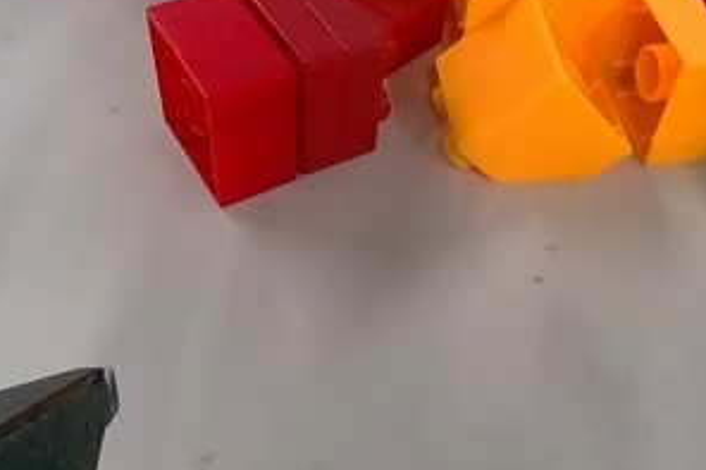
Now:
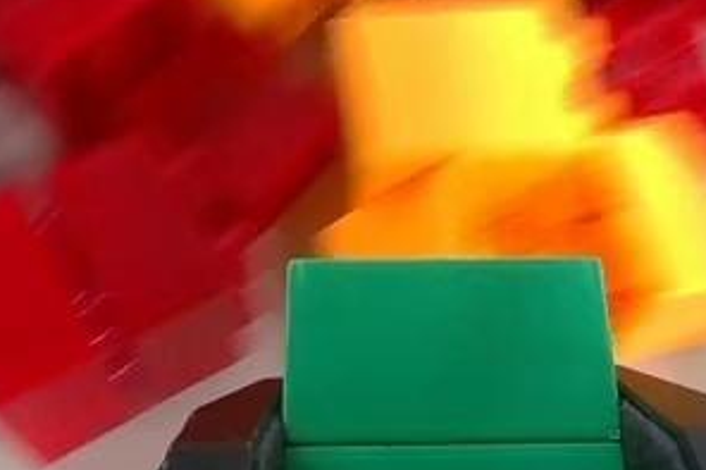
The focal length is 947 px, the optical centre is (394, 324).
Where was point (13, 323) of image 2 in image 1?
[226, 62]
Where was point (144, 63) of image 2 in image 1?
out of view
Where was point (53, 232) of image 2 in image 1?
[254, 16]
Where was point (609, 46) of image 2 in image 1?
out of view
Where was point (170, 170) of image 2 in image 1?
out of view
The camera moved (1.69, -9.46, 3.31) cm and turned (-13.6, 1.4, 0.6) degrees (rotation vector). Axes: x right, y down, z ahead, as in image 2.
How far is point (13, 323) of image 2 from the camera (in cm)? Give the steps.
Match in image 1: (226, 62)
Lens distortion: small
Corrected for the turn = (226, 62) rotated by (13.6, -1.4, -0.6) degrees = (179, -202)
Disparity in y = -202 − 323 = -525 px
Pixels from centre = -202 − 324 = -526 px
Depth = (focal length × move down − pixels from centre × move ahead) ÷ disparity = (947 × (-9.46) − (-526) × 3.31) ÷ (-525) = (-8958.62 − (-1741.06)) ÷ (-525) = -7217.56 ÷ (-525) = 13.7 cm
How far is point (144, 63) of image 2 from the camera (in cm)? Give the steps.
Match in image 1: out of view, so can't triangulate
Depth ≈ 16.7 cm
